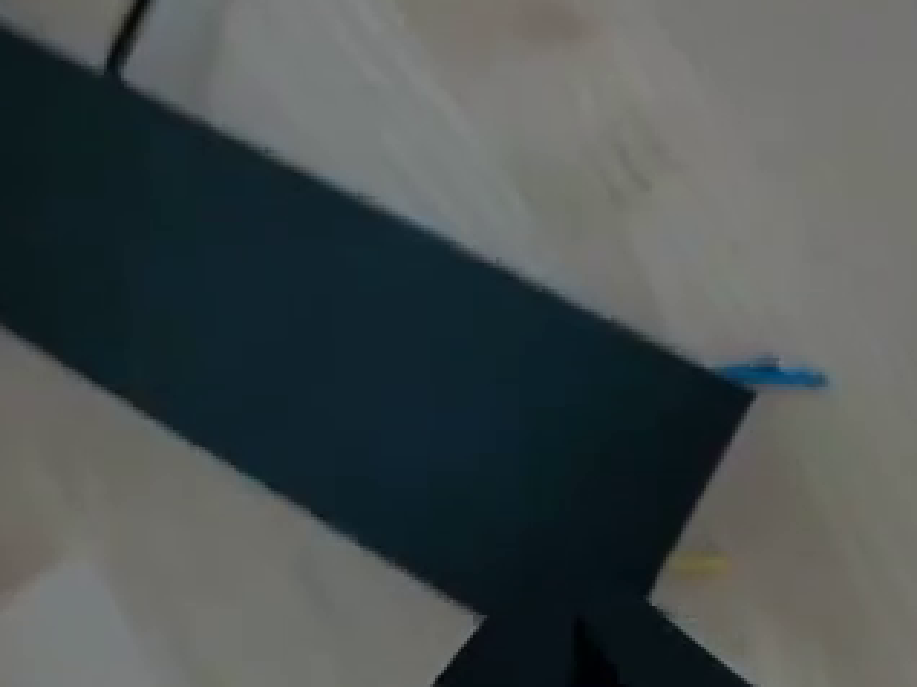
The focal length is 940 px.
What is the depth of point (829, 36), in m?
0.179
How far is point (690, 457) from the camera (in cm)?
18.2
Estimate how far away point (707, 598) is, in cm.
18.0
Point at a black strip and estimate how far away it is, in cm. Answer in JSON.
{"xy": [457, 414], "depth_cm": 19.5}
